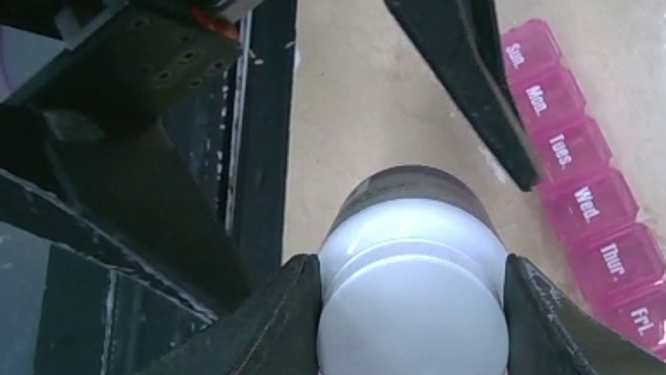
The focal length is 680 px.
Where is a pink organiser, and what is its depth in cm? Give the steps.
Location: (587, 206)
Endpoints: (547, 217), (631, 193)
Apparent span = √((631 − 547)² + (217 − 193)²) = 87 px
Physical span ≈ 3.9 cm
Depth = focal length × physical span ÷ apparent span = 680 × 3.9 ÷ 87 = 30.5 cm
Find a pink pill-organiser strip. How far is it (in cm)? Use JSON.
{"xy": [613, 256], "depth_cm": 30.6}
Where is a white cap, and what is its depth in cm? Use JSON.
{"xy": [414, 330], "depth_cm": 13.3}
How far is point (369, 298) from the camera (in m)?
0.13
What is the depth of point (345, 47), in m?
0.39
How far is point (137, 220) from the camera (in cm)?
17.9
